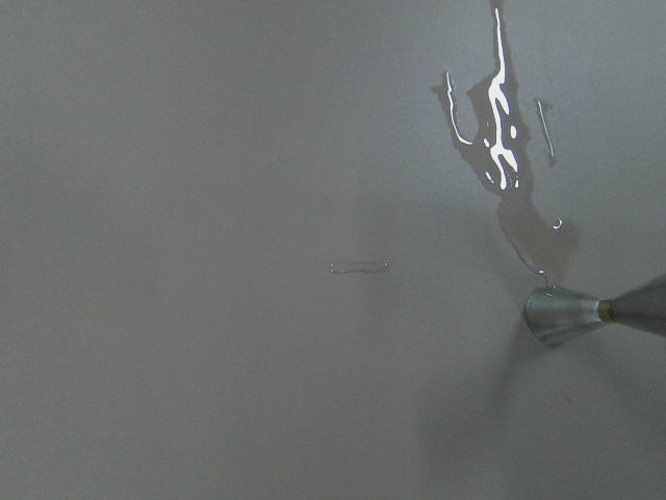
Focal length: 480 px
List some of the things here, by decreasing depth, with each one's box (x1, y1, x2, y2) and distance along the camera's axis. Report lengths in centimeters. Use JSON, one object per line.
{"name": "clear water puddle", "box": [433, 0, 579, 282], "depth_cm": 34.3}
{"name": "silver metal cone", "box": [524, 286, 606, 346], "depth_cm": 32.9}

